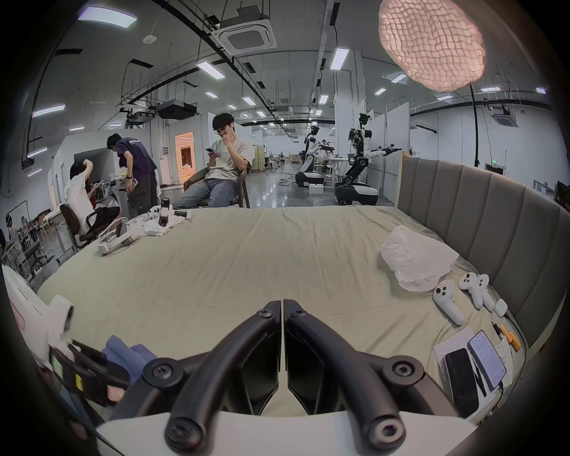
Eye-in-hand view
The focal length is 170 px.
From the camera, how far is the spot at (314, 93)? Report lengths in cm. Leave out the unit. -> 554.2
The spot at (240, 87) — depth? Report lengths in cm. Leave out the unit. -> 522.1
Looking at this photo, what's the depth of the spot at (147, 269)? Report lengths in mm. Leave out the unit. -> 441
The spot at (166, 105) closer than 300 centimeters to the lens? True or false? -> False.
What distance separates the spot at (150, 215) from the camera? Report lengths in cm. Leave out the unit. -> 81.7
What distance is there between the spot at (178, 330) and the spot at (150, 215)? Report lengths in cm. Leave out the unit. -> 86.3
